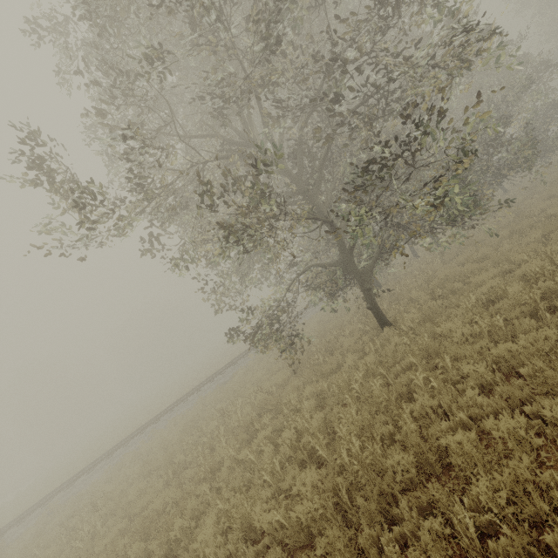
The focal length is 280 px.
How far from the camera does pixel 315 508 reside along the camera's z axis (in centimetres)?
473

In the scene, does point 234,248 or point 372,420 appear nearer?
point 372,420

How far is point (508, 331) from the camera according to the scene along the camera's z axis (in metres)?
6.36

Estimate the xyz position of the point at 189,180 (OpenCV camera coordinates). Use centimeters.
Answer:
(-394, -436, 1230)

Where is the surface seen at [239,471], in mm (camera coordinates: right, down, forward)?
(-1093, 5297, 7688)

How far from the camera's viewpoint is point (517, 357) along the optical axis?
5.43 m

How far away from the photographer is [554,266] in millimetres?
7324

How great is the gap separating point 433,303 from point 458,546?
715 cm

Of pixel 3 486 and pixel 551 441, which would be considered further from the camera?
pixel 3 486

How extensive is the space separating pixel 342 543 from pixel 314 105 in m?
9.94

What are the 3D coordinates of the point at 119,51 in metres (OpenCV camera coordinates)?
(-4.72, -6.72, 8.23)

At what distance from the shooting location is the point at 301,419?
759cm

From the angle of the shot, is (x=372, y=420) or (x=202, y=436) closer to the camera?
(x=372, y=420)

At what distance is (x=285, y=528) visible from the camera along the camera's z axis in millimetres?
5062

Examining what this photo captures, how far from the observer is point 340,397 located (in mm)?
8242

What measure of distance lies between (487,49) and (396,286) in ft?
34.2

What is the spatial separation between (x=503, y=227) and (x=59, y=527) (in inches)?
924

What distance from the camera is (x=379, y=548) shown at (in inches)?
159

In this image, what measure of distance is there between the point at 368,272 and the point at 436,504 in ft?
24.5

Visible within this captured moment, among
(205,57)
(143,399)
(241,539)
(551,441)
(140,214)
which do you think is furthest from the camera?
(143,399)

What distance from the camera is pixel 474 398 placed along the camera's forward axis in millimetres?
5238

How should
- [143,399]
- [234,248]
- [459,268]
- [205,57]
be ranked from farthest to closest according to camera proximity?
[143,399] → [459,268] → [205,57] → [234,248]
